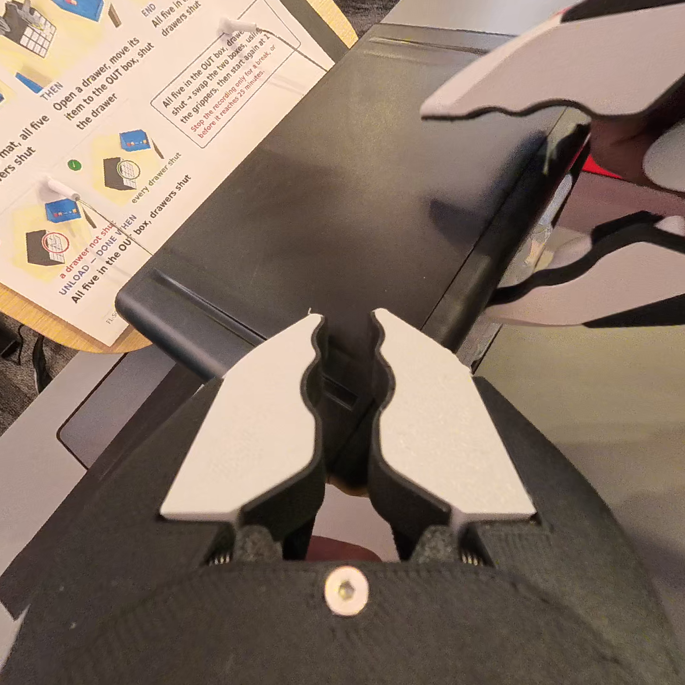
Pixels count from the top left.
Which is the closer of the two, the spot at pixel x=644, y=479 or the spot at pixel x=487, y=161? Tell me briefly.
The spot at pixel x=487, y=161 is closest.
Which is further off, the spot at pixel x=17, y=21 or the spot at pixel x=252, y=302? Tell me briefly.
Probably the spot at pixel x=17, y=21.
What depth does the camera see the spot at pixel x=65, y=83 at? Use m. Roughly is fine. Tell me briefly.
That's 0.22 metres.
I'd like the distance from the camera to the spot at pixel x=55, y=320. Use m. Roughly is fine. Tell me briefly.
Maybe 0.21 metres.
